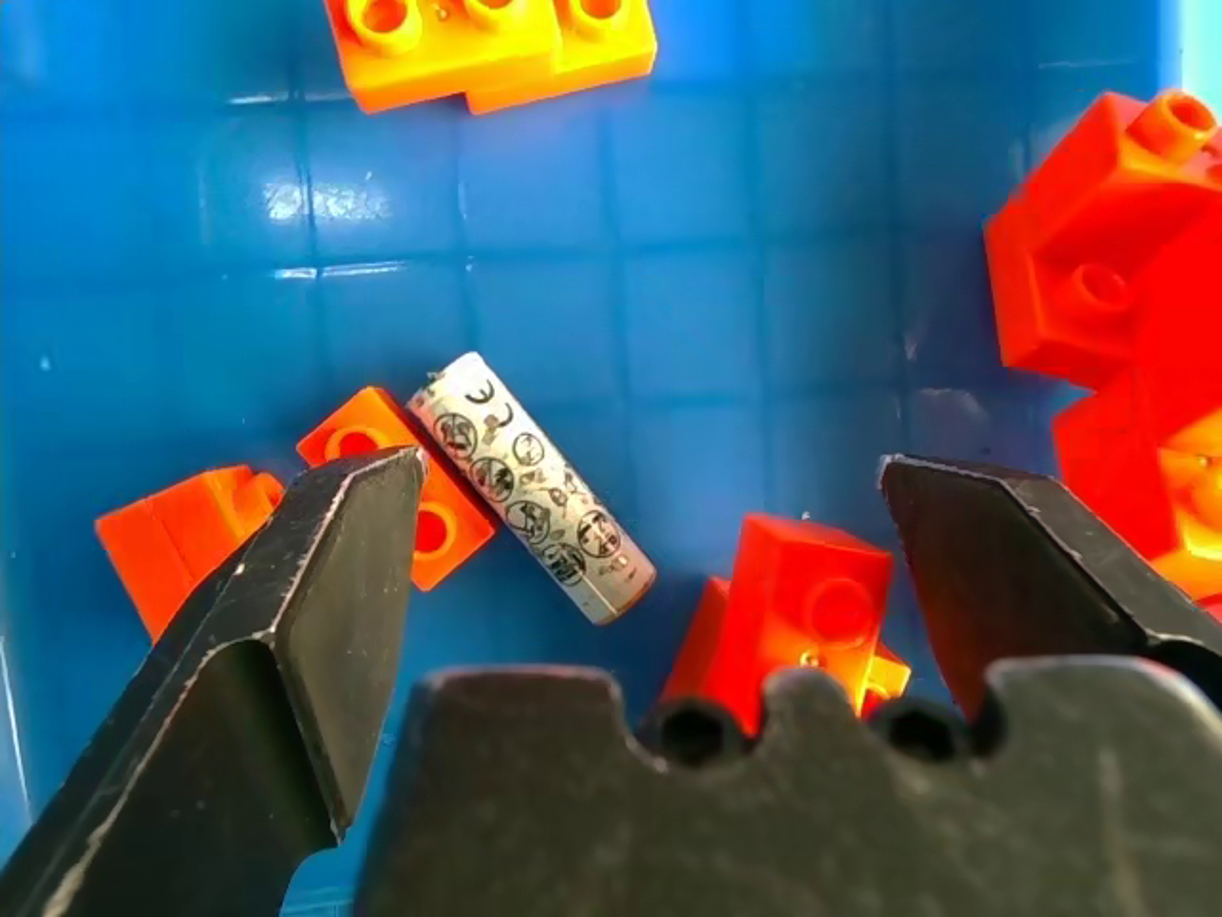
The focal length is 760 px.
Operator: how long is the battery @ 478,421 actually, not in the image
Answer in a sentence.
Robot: A ruler laid along the battery @ 478,421 would read about 2.0 inches.
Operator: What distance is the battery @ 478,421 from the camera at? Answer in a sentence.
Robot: The z-distance from the camera to the battery @ 478,421 is 4.9 inches.
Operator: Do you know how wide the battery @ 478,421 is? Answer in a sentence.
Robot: The battery @ 478,421 is roughly 0.5 inches across.
